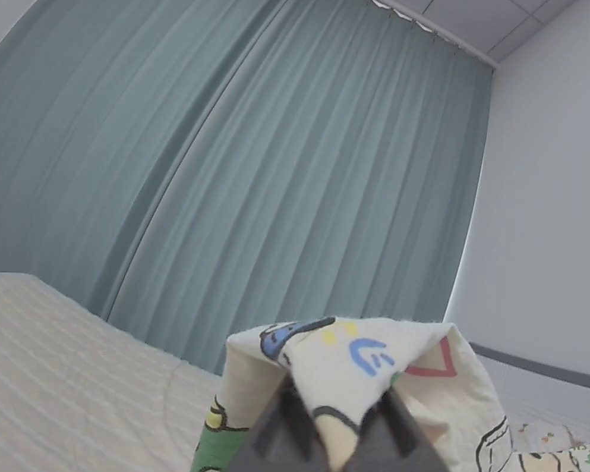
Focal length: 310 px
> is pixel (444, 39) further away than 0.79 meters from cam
yes
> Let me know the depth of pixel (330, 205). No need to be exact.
1.6 meters
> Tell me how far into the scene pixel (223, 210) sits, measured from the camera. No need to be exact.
1.5 meters
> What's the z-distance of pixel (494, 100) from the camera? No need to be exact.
1.8 meters
